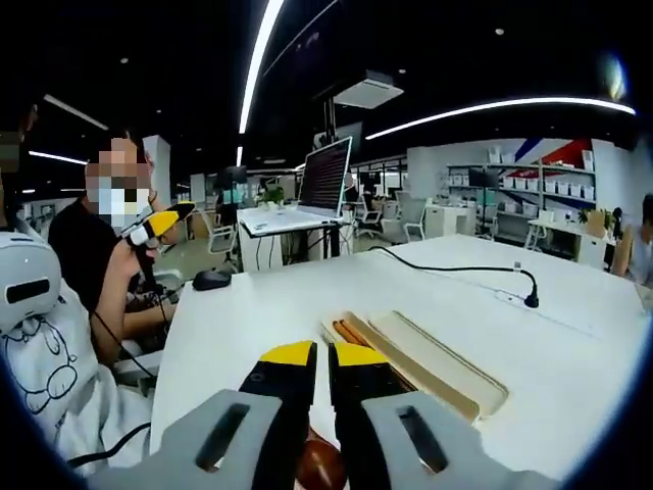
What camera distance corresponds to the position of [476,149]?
3.788 meters

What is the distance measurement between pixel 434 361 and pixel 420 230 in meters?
2.558

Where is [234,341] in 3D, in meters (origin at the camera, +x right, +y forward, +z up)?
(-0.128, 0.268, -0.138)

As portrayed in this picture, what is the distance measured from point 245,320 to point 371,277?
0.297 meters

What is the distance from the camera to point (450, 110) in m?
2.868

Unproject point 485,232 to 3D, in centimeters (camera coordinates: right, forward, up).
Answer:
(334.9, 354.8, 26.0)

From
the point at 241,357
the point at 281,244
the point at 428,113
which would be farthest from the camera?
the point at 428,113

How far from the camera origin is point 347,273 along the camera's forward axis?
0.525 meters

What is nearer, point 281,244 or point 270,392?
point 270,392

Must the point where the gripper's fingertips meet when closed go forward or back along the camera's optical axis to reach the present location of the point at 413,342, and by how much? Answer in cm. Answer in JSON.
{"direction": "forward", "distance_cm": 12.3}

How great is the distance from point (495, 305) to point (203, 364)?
0.482m

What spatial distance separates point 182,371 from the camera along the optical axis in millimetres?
192

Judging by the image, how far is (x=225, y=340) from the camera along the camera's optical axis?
0.880ft

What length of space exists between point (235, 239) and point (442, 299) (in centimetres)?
245.1

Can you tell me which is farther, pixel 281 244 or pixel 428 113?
pixel 428 113

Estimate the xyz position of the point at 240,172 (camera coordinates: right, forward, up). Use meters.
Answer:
(-1.691, 3.983, 1.480)

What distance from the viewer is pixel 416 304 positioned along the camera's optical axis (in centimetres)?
35.2

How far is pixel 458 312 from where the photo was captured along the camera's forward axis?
30.2cm

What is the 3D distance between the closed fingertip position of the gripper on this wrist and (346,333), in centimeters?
16.3

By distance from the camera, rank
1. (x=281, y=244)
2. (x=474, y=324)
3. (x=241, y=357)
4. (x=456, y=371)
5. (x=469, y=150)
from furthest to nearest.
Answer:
(x=469, y=150), (x=281, y=244), (x=474, y=324), (x=241, y=357), (x=456, y=371)

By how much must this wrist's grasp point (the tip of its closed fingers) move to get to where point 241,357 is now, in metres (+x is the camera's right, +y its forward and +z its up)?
(-0.117, 0.108, -0.090)

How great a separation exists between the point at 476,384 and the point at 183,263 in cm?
367.8

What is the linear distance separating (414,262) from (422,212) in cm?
248.5

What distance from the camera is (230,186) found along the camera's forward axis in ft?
12.698

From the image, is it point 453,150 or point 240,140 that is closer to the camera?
point 453,150

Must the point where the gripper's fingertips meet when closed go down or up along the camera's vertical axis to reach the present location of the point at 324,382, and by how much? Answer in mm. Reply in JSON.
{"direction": "down", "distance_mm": 93}

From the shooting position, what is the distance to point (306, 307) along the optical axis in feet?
1.210
